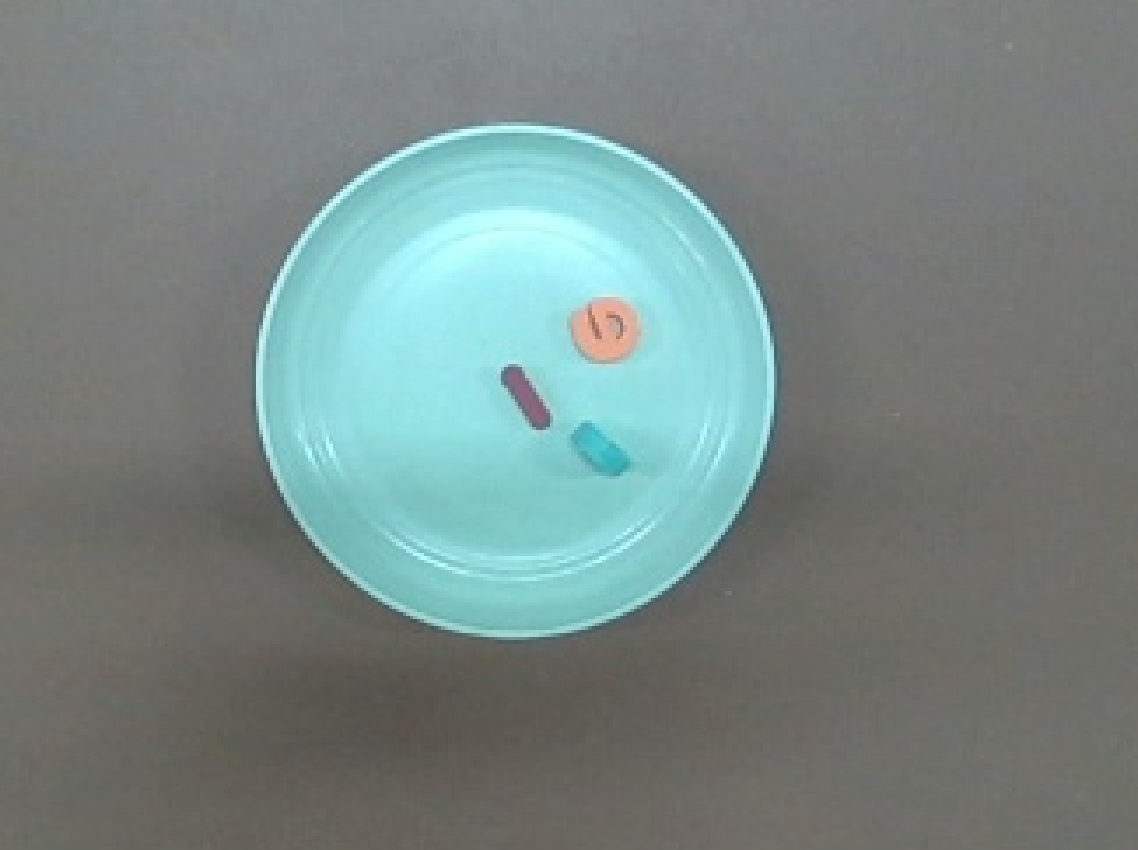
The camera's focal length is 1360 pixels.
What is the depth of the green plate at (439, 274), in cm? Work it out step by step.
Real size ≈ 19.6 cm
Opposite edges: (257, 381), (772, 381)
Apparent size = 772 - 257 = 515 px
Distance = focal length * real size / apparent size = 1360 * 19.6 / 515 = 51.8 cm
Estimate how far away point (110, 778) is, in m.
0.576
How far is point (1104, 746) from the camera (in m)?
0.570
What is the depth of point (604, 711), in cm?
56.8
